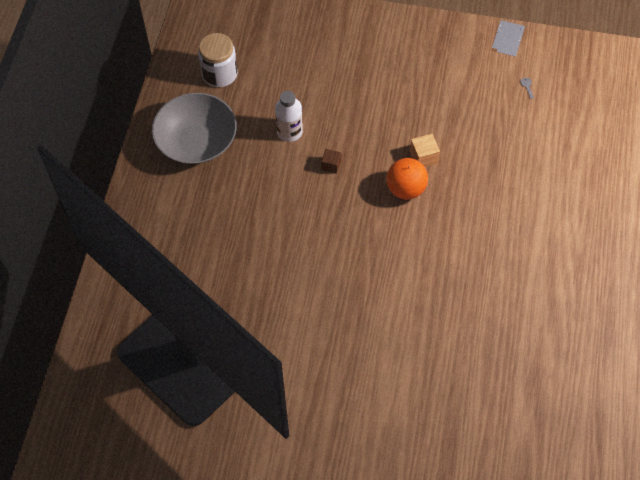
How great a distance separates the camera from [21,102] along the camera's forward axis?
6.636 ft

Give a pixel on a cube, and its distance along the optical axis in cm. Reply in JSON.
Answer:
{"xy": [331, 161], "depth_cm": 221.0}

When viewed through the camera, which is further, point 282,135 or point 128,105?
point 128,105

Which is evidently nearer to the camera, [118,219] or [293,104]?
[118,219]

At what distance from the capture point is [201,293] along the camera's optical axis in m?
1.625

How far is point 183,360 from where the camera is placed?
2036 millimetres

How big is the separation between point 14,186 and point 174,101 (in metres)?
0.389

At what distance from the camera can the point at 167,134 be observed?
2.267m

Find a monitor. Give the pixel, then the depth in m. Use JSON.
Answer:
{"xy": [179, 312], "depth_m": 1.799}

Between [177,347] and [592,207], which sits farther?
[592,207]

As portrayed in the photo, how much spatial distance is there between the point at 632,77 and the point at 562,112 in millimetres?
179

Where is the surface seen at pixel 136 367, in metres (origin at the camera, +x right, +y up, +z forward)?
(-0.335, -0.233, 2.030)

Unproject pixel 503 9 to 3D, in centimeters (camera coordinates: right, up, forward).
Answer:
(54.4, 68.3, 329.6)

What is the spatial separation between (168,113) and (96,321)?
464 millimetres

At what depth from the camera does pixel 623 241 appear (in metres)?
2.155

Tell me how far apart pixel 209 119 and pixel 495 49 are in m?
0.629

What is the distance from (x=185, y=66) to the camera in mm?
2366

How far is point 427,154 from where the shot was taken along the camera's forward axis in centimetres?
220.2

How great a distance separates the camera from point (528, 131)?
227.8 centimetres
